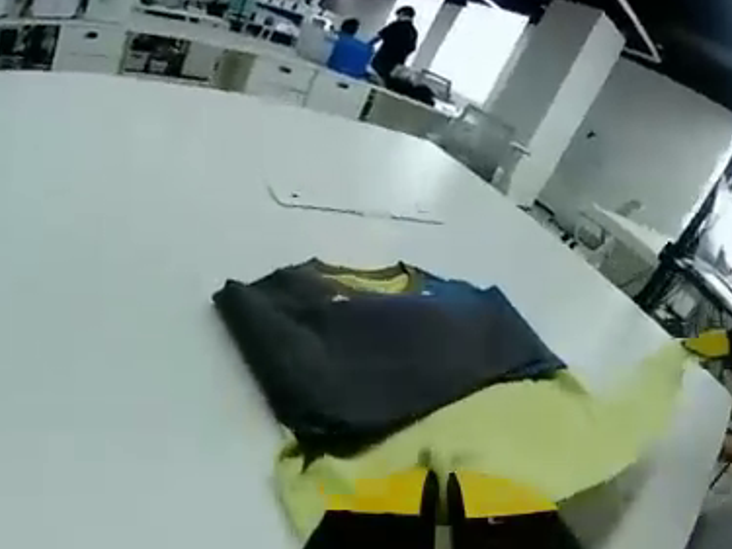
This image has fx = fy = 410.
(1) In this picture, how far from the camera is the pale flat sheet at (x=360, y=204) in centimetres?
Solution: 62
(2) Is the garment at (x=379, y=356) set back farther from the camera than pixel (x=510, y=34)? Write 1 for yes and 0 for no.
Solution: 0
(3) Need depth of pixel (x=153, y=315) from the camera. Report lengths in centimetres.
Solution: 29
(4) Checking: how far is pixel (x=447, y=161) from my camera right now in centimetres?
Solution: 118
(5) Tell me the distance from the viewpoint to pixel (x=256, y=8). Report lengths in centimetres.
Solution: 507
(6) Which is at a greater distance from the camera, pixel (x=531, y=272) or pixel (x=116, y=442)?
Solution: pixel (x=531, y=272)
